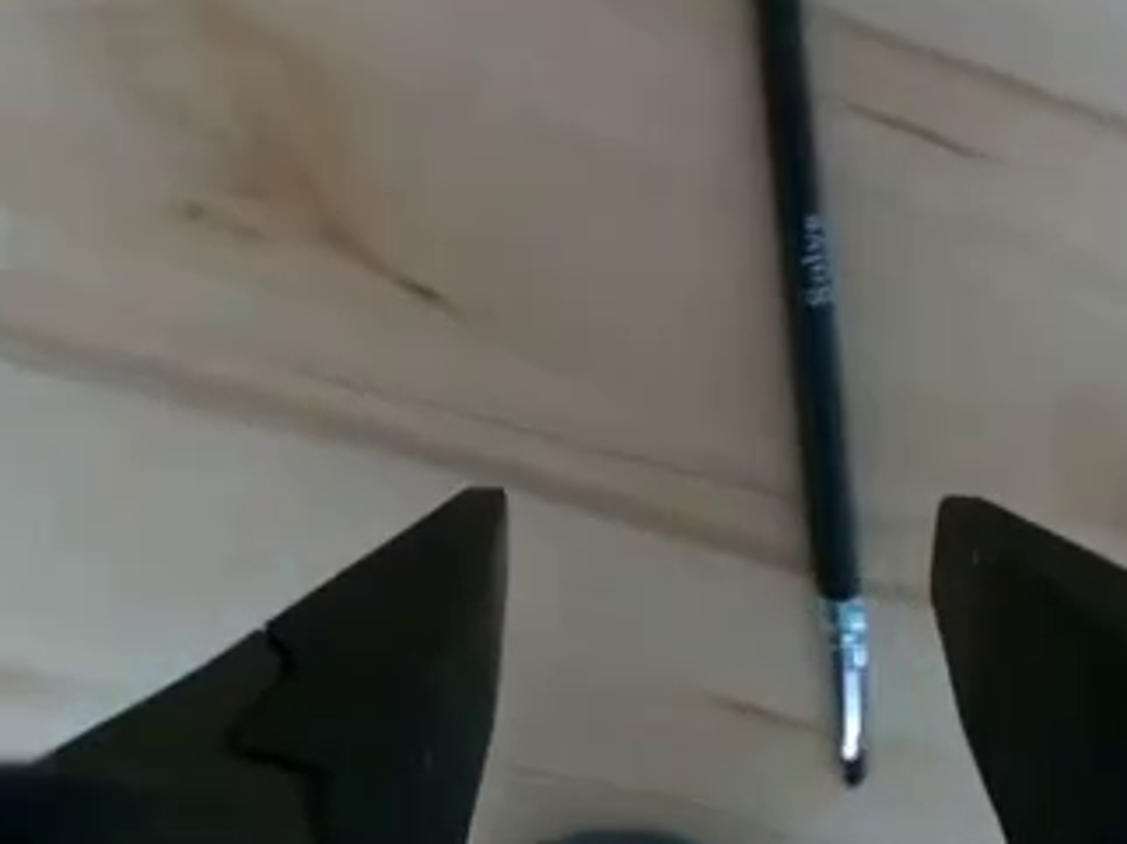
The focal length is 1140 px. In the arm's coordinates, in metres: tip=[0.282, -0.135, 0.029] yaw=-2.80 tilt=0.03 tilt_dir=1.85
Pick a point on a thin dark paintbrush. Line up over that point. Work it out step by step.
Thin dark paintbrush: pixel (799, 236)
Where the gripper would land: (700, 369)
Error right in the picture ≈ 0.012 m
Error up in the picture ≈ 0.018 m
Picture right, in the arm's axes = (cos(yaw), sin(yaw)) = (cos(-2.80), sin(-2.80)) = (-0.942, -0.335)
Picture up, in the arm's axes = (-sin(yaw), cos(yaw)) = (0.335, -0.942)
Move = error right · picture right + error up · picture up = 0.012 · (-0.942, -0.335) + 0.018 · (0.335, -0.942) = (-0.005, -0.021) m
Target = tip + move = (0.282, -0.135) + (-0.005, -0.021) = (0.277, -0.156) m
Length of the move = √((-0.005)² + (-0.021)²) = 0.022 m
Lined up to begin with (within 0.02 m)? 0.022 ≥ 0.02, so no
